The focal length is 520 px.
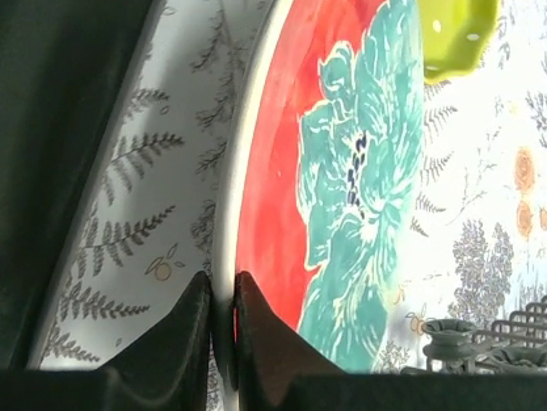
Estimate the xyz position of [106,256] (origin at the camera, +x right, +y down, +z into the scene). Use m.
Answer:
(-0.065, 0.020, 0.196)

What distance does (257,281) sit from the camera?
0.162 meters

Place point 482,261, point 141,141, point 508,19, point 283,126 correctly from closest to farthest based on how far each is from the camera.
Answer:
point 283,126
point 141,141
point 482,261
point 508,19

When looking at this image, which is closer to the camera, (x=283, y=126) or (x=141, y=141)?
(x=283, y=126)

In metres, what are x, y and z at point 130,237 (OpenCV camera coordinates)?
(-0.057, 0.013, 0.203)

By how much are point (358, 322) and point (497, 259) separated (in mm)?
196

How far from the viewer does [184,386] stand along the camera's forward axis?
2.74 inches

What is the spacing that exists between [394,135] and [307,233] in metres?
0.098

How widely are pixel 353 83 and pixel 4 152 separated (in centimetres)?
14.2

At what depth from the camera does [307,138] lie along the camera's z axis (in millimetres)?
193

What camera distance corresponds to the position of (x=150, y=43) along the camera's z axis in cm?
21.3

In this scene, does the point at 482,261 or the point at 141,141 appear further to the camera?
the point at 482,261

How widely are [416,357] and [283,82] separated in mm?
236

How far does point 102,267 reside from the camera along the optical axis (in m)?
0.195

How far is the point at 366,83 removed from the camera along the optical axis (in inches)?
9.38

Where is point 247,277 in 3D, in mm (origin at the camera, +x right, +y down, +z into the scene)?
(-7, 19, 138)

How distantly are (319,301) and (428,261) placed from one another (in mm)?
140

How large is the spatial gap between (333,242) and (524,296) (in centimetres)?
27.3

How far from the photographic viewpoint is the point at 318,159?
0.678 feet

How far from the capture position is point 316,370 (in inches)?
3.12

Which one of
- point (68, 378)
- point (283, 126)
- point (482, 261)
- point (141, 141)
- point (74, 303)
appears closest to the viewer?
point (68, 378)

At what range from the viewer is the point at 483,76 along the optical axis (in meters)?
0.401

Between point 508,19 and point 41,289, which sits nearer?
point 41,289
